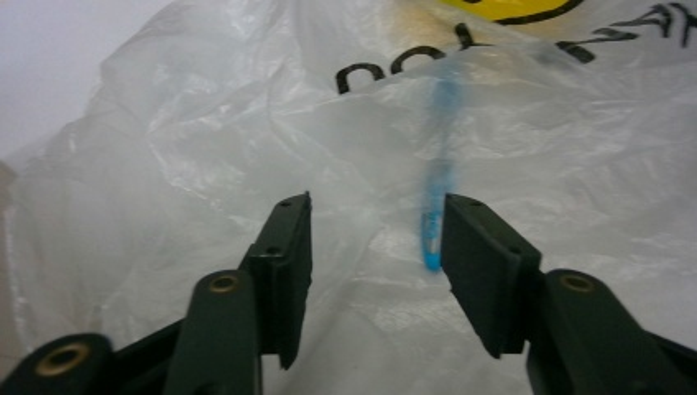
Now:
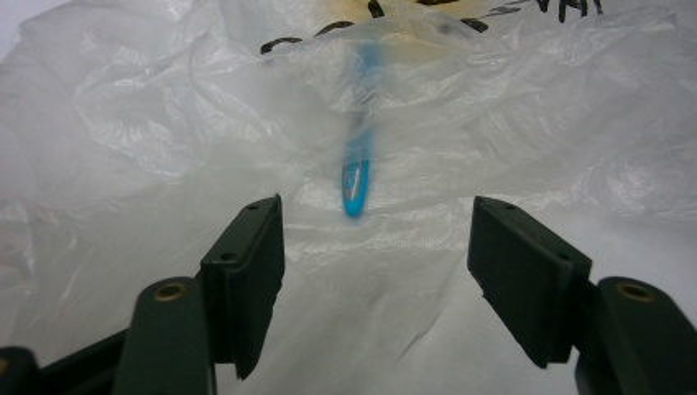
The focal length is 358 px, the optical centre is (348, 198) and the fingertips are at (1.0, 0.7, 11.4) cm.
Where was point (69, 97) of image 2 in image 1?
[143, 134]
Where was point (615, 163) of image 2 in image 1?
out of view
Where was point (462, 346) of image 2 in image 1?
out of view
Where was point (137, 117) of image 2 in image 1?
[212, 159]
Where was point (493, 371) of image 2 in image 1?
out of view
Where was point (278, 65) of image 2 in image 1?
[361, 105]
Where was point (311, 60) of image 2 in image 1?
[397, 101]
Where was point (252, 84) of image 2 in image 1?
[331, 125]
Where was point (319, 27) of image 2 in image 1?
[398, 51]
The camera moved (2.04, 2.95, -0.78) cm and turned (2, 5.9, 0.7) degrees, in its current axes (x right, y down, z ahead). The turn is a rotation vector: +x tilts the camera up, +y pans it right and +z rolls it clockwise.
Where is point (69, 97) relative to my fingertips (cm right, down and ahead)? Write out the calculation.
In image 1: (143, 134)
Lens distortion: small
Corrected for the turn = (143, 134) rotated by (-2, -5.9, -0.7) degrees = (91, 146)
Shift in y = 146 − 97 = 49 px
Pixels from centre = 146 − 198 = -52 px
Depth = (focal length × move down − pixels from centre × move ahead) ÷ shift = (358 × 2.95 − (-52) × (-0.78)) ÷ 49 = (1056.1 − 40.56) ÷ 49 = 1015.54 ÷ 49 = 20.7 cm
Right of the camera ≈ -16.3 cm
Down from the camera ≈ -5.9 cm
From the fingertips = (right, down, depth) − fingertips = (-16.3, -5.9, 20.7) − (1.0, 0.7, 11.4) = (-17.3, -6.6, 9.3) cm
Between the fingers? no
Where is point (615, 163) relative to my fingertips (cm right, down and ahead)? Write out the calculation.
In image 1: out of view, so can't triangulate
Depth ≈ 18.4 cm
Right of the camera ≈ 13.9 cm
Down from the camera ≈ -1.8 cm
From the fingertips = (right, down, depth) − fingertips = (13.9, -1.8, 18.4) − (1.0, 0.7, 11.4) = (12.9, -2.5, 7.0) cm
Between the fingers? no
